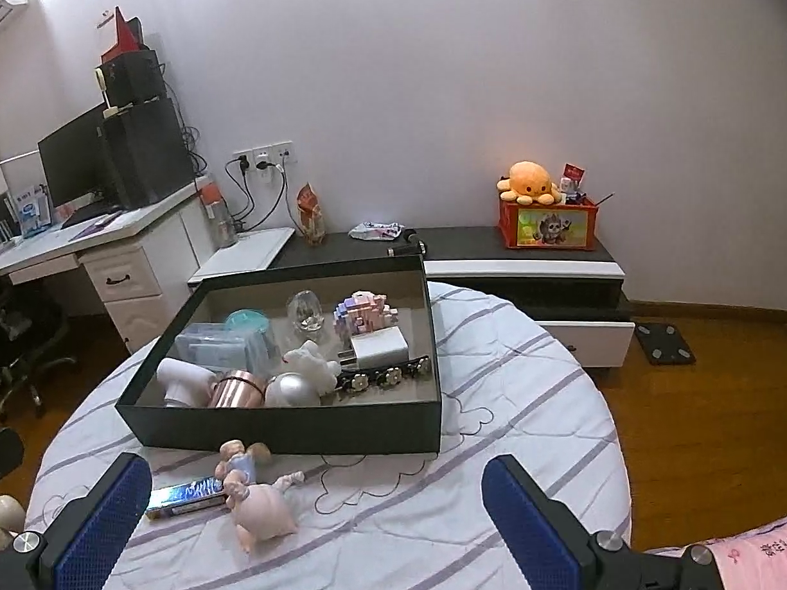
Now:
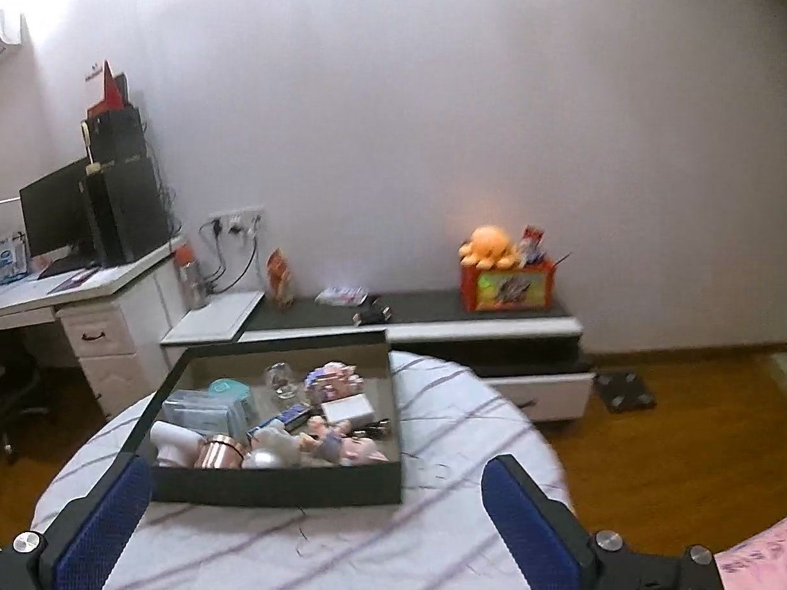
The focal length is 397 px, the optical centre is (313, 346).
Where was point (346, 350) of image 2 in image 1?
[378, 277]
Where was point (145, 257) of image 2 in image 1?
[169, 197]
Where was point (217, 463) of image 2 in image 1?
[234, 402]
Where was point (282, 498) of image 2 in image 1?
[301, 444]
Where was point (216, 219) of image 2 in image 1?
[242, 156]
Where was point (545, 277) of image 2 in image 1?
[586, 216]
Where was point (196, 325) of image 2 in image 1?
[223, 263]
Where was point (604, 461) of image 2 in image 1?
[641, 416]
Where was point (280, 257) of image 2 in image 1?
[310, 192]
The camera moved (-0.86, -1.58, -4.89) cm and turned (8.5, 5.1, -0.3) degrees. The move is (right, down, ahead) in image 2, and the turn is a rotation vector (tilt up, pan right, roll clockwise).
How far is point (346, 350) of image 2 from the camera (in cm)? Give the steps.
In image 1: (378, 277)
Lens distortion: small
Without the rotation = (378, 277) rotated by (-8.5, -5.1, 0.3) degrees = (342, 337)
Disparity in y = 337 - 350 = -13 px
Pixels from centre = 337 - 346 = -9 px
Depth = (focal length * move down - pixels from centre * move ahead) / disparity = (397 * (-1.58) - (-9) * (-4.89)) / (-13) = (-627.26 - 44.01) / (-13) = -671.27 / (-13) = 51.6 cm
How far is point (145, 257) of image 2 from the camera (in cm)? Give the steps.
In image 1: (169, 197)
Lens distortion: too large to triangulate
Depth by eye ~ 132.8 cm
